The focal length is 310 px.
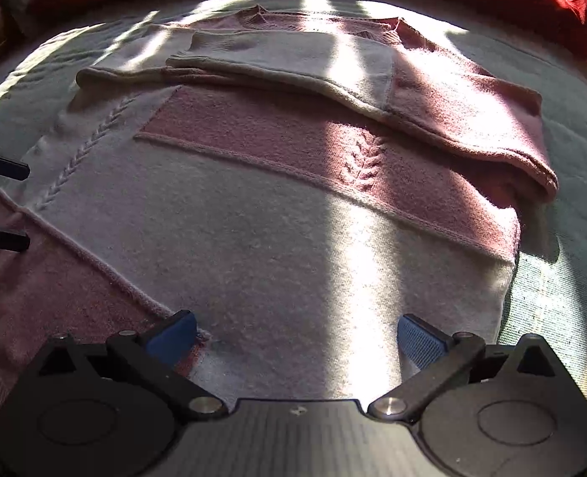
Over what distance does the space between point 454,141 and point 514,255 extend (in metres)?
0.09

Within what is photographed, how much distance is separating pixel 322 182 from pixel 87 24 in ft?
2.62

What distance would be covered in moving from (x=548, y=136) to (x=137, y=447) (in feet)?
1.18

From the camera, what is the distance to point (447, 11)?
0.37 m

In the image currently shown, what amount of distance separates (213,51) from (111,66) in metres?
0.13

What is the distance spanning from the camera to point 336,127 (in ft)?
0.67

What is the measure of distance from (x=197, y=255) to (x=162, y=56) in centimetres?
25.9

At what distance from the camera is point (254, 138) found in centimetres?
20.2

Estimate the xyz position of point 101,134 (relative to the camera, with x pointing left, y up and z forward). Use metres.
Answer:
(0.171, 0.092, 0.229)

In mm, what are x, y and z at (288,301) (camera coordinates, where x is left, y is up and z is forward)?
(2, -31, 152)

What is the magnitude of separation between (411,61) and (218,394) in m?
0.30

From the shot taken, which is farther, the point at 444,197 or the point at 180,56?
the point at 180,56

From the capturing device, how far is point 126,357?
2.81 inches

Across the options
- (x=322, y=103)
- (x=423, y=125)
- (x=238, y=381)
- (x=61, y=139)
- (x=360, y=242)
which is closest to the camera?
(x=238, y=381)

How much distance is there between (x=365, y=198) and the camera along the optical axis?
0.17 meters

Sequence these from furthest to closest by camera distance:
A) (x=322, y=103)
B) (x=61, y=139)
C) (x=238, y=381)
(x=61, y=139), (x=322, y=103), (x=238, y=381)

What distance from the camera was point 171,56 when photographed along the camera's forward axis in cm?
25.9

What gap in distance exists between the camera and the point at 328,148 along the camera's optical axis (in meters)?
0.19

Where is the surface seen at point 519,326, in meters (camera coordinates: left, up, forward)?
(-0.129, -0.050, 0.140)

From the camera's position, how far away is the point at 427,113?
19.8cm

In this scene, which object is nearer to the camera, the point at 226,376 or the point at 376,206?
the point at 226,376

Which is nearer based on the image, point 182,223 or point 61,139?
point 182,223

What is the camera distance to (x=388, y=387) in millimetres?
130
